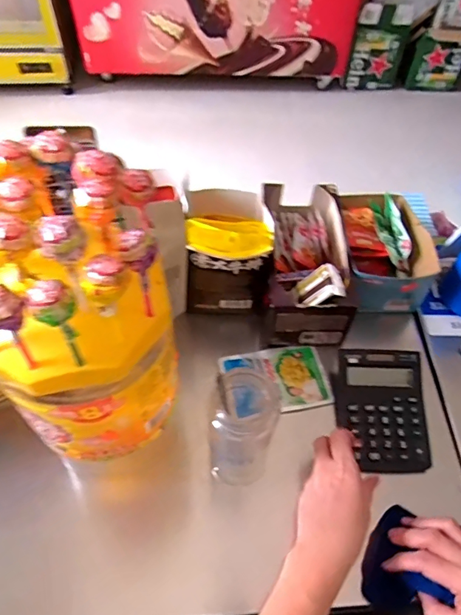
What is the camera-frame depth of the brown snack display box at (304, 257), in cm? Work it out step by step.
Edge pixels: (282, 184), (283, 345)
True size across the line of sight: about 21.1 cm
Apparent size = sqrt((283 - 282)^2 + (345 - 184)^2) = 161 px
Focal length: about 470 px
Depth = focal length * true size / apparent size = 470 * 21.1 / 161 = 61.6 cm
